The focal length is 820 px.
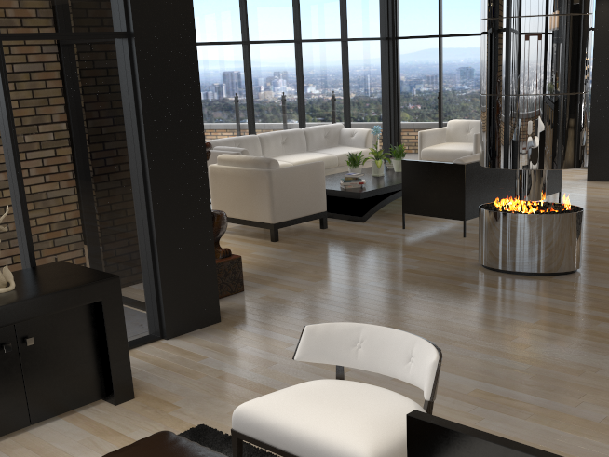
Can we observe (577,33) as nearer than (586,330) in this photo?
No

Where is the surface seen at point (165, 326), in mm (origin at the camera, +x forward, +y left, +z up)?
(5711, 964, -680)

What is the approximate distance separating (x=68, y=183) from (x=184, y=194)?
32.4 inches

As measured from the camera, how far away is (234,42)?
11.1 metres

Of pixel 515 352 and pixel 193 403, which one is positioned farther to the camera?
pixel 515 352

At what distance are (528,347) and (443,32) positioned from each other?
875 cm

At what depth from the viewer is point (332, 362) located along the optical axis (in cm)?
379

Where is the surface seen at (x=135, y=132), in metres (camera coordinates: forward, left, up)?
(5.48, 1.09, 0.62)

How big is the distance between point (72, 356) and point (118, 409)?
39 centimetres

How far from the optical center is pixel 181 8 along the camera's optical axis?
18.2 feet

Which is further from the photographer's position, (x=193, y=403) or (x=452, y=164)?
(x=452, y=164)

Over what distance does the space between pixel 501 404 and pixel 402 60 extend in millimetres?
9732

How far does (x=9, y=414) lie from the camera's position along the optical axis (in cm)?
430

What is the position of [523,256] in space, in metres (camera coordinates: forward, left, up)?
(6.82, -1.84, -0.23)

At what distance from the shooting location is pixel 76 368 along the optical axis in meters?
4.56

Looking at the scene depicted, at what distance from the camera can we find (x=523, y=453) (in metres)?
2.31

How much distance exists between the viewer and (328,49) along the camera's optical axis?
12.4 m

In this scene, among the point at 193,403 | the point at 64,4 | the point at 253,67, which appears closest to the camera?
the point at 193,403

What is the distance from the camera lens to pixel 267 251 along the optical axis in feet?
26.9

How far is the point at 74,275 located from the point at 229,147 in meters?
5.87

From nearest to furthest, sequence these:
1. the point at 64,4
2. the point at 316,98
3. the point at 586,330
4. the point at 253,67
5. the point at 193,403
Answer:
the point at 193,403 → the point at 64,4 → the point at 586,330 → the point at 253,67 → the point at 316,98

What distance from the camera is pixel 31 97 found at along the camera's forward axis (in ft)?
16.4

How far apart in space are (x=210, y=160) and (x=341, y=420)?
754 centimetres
